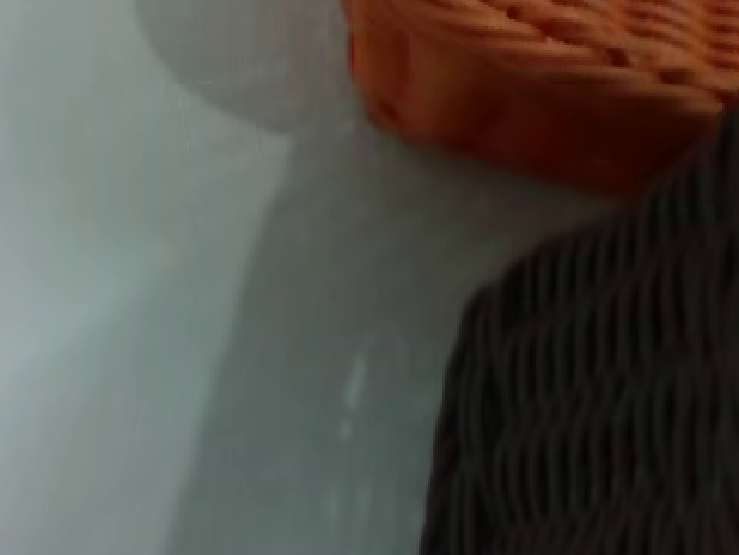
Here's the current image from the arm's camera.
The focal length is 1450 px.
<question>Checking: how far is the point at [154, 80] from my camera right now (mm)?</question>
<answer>About 369 mm.</answer>
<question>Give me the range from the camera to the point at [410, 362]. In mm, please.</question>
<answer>Looks like 357 mm.</answer>
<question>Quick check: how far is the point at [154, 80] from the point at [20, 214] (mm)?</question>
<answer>Best guess: 54 mm.</answer>
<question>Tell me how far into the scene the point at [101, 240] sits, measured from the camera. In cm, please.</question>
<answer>34.3 cm, roughly.</answer>
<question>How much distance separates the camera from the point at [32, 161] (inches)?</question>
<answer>Looks like 13.6 in.</answer>
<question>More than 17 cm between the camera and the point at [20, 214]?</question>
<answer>Yes</answer>
